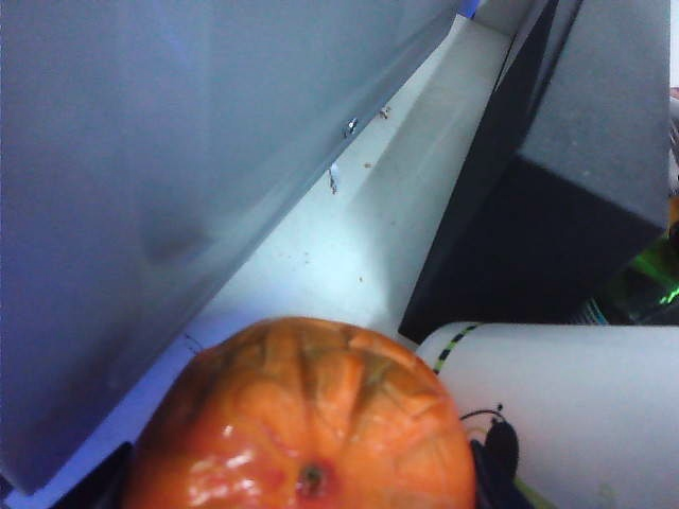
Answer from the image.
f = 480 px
The camera's distance to the orange located at (307, 420) comes out to 0.083 metres.
From the viewpoint of this photo, the surface at (148, 462) is 0.080 metres away.
The depth of the surface at (390, 255) is 0.191 metres.
The surface at (578, 203) sits 0.106 metres from the camera.
The surface at (305, 348) and the orange located at (307, 420) are 0.014 metres apart.
